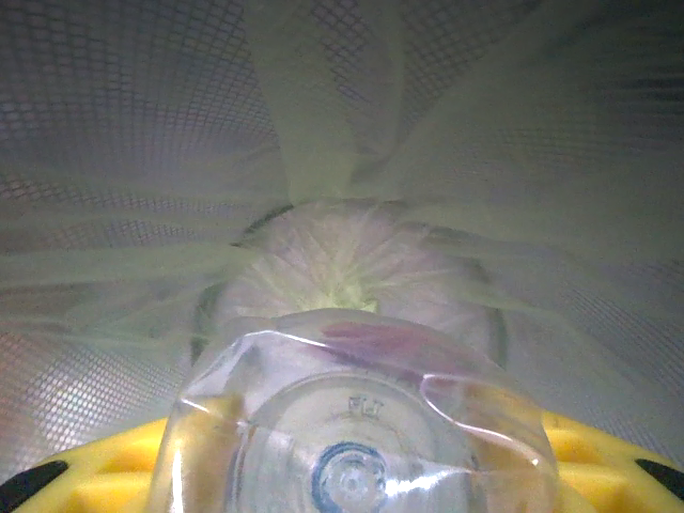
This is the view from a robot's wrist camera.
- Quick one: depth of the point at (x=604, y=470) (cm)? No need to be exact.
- It's roughly 6 centimeters from the lens.
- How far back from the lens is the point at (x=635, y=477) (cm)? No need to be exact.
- 6 centimeters or so.
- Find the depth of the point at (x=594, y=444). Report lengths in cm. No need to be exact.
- 7 centimeters.
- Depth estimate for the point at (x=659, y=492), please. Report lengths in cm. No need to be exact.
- Somewhere near 5 centimeters.
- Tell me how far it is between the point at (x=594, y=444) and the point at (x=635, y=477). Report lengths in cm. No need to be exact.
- Looks like 1 centimeter.
